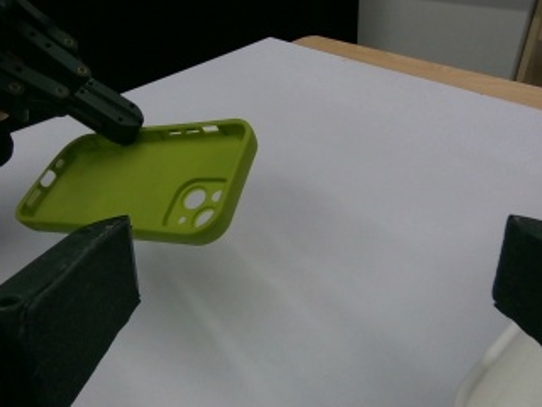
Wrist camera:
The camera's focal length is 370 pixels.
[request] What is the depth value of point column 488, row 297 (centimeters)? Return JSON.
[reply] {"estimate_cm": 22.2}
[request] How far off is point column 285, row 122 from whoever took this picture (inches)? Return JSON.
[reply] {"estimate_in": 16.8}
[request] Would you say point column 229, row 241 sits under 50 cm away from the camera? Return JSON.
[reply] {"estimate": true}
